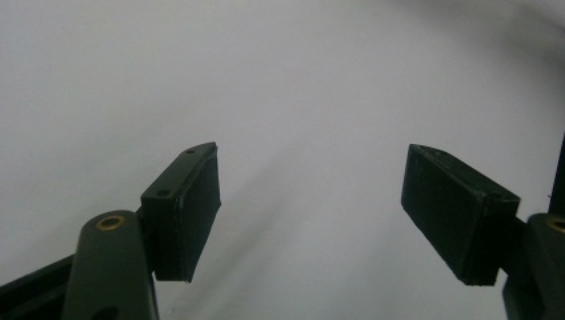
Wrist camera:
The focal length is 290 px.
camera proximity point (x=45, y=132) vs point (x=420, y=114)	point (x=45, y=132)
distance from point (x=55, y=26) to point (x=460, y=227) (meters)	0.266
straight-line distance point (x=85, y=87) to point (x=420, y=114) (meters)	0.243
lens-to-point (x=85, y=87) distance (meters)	0.182
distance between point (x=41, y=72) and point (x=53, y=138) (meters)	0.052
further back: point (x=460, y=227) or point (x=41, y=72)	point (x=41, y=72)
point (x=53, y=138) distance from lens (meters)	0.162
